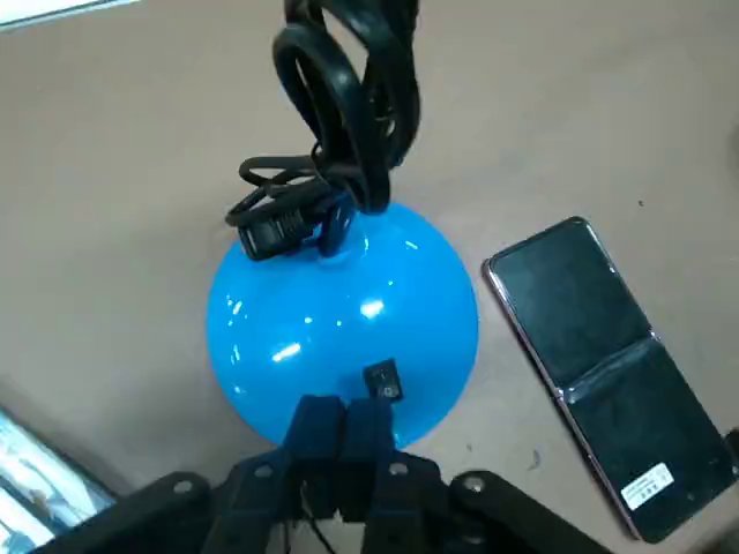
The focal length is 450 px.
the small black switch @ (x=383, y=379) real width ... 1.4 cm.
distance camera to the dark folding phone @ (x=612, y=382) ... 24.4 cm.
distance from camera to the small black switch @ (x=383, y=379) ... 19.7 cm.
